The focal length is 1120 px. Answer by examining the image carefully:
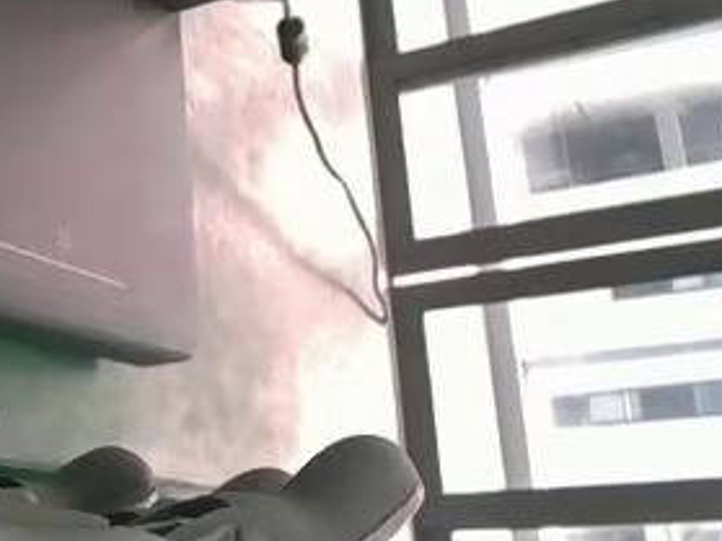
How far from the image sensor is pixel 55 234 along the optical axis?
354 mm

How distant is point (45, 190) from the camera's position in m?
0.35

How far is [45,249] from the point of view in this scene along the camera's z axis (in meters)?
0.35

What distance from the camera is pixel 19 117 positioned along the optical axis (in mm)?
344

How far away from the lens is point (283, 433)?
586 millimetres
